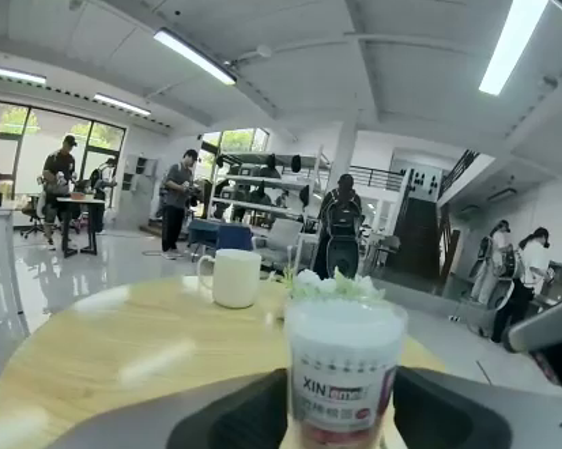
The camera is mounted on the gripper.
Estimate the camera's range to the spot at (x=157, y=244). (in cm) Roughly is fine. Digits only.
388
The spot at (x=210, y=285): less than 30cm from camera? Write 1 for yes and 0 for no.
0
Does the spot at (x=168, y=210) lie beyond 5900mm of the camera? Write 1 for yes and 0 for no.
0
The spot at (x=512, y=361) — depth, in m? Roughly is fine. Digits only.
0.94
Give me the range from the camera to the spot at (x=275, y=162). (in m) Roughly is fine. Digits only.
3.26
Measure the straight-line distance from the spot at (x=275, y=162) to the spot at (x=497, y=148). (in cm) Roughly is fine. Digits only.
339
